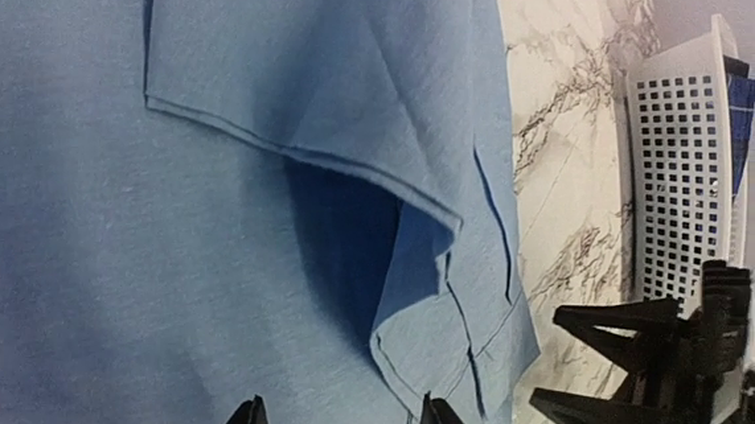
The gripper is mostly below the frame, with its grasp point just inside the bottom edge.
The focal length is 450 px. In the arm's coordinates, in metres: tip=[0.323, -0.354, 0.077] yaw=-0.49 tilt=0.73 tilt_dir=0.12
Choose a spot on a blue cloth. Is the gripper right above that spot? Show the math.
Blue cloth: at (127, 270)
Where the gripper would land: (236, 340)
Error right in the picture ~ -0.035 m
Error up in the picture ~ 0.029 m
Picture right, in the arm's axes = (cos(yaw), sin(yaw)) = (cos(-0.49), sin(-0.49)) = (0.882, -0.471)
Picture up, in the arm's axes = (-sin(yaw), cos(yaw)) = (0.471, 0.882)
Move = error right * picture right + error up * picture up = -0.035 * (0.882, -0.471) + 0.029 * (0.471, 0.882) = (-0.017, 0.042) m
Target = tip + move = (0.323, -0.354) + (-0.017, 0.042) = (0.306, -0.312) m
Distance to move = sqrt((-0.017)**2 + 0.042**2) = 0.045 m
Lined up (within 0.02 m)? 0.045 >= 0.02, so no
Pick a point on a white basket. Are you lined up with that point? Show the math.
White basket: at (689, 221)
Where the gripper would land: (236, 340)
Error right in the picture ~ 0.371 m
Error up in the picture ~ 0.011 m
Picture right, in the arm's axes = (cos(yaw), sin(yaw)) = (cos(-0.49), sin(-0.49)) = (0.882, -0.471)
Picture up, in the arm's axes = (-sin(yaw), cos(yaw)) = (0.471, 0.882)
Move = error right * picture right + error up * picture up = 0.371 * (0.882, -0.471) + 0.011 * (0.471, 0.882) = (0.332, -0.165) m
Target = tip + move = (0.323, -0.354) + (0.332, -0.165) = (0.655, -0.519) m
Distance to move = sqrt(0.332**2 + (-0.165)**2) = 0.371 m
Lined up (within 0.02 m)? 0.371 >= 0.02, so no
